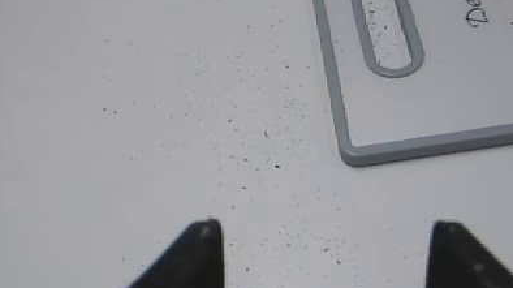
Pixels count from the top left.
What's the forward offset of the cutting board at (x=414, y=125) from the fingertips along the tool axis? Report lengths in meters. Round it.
Roughly 0.28 m
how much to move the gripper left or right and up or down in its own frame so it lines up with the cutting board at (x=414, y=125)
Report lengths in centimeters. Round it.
Right by 6 cm, down by 9 cm
